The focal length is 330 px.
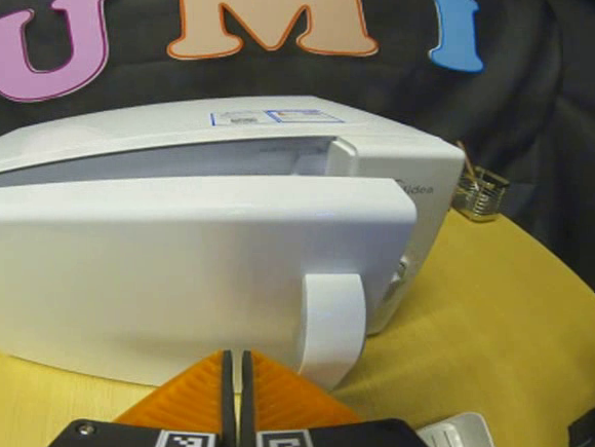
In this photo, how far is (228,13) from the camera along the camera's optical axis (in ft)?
1.311

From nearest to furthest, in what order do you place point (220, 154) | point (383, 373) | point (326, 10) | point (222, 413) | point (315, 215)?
point (222, 413)
point (315, 215)
point (220, 154)
point (383, 373)
point (326, 10)

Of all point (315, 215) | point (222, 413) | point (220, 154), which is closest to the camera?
point (222, 413)

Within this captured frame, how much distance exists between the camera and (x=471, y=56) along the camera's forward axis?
51.9 cm

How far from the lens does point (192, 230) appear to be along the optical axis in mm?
111

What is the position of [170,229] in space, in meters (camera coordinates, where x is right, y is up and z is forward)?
(-0.045, -0.002, 0.110)

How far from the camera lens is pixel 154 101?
461 millimetres

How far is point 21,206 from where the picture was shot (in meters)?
0.100

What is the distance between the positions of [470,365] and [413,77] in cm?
54.9

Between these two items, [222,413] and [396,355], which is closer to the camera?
[222,413]

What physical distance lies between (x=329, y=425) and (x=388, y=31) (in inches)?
24.66

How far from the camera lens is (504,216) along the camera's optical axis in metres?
0.589

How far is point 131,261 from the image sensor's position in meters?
0.119

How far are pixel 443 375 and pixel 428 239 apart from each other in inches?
6.78

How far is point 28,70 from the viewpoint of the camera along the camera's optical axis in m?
0.355

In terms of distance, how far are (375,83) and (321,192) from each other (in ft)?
1.720

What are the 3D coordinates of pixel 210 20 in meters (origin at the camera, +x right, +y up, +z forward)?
(-0.112, 0.357, 0.399)

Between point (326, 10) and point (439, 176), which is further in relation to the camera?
point (326, 10)

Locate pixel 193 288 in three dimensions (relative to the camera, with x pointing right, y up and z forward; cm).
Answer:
(-4.4, -3.2, 13.3)

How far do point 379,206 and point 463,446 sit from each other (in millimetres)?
255

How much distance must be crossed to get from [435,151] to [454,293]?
28.1 centimetres

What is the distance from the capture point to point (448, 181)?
0.601ft

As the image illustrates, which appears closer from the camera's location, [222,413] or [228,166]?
[222,413]
